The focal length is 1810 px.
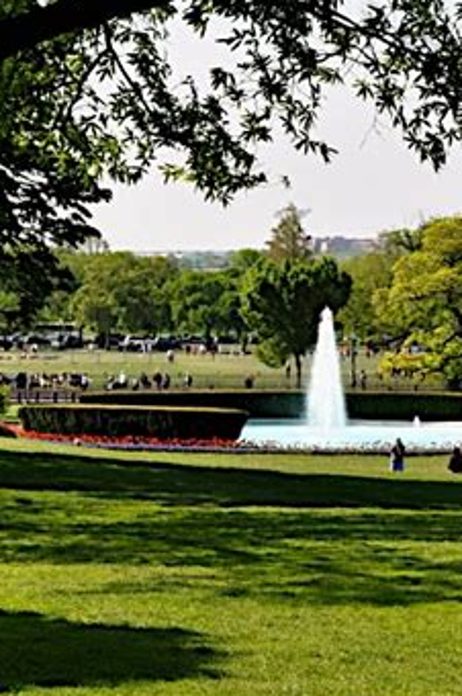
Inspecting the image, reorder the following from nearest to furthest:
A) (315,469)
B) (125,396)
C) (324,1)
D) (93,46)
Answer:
1. (324,1)
2. (93,46)
3. (315,469)
4. (125,396)

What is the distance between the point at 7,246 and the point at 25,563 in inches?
561

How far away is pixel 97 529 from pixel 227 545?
221 centimetres

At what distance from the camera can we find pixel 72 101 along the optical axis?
48.5ft

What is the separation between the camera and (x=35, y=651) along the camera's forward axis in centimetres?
1448

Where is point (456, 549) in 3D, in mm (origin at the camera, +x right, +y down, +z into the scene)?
(2879, 2556, 23372)

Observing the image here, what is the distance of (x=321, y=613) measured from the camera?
17.6 metres

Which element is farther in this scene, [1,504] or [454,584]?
[1,504]

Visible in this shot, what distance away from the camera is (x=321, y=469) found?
48081mm

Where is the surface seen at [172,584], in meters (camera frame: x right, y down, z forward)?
(-0.62, 2.50, 19.48)

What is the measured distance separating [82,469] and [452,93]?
73.4 ft

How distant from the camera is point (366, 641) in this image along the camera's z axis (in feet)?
51.6

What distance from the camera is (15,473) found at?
3213 cm

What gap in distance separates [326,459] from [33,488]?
2451cm

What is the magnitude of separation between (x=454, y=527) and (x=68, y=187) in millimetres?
9500

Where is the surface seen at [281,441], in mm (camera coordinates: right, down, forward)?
(1729, 3198, 62968)

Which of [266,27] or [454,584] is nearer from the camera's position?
[266,27]

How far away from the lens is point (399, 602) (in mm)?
18354

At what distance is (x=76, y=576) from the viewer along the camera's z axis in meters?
19.9

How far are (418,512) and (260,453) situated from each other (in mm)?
25585

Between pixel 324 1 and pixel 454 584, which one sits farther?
pixel 454 584

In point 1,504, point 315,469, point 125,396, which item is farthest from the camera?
point 125,396

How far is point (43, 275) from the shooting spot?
1300 inches
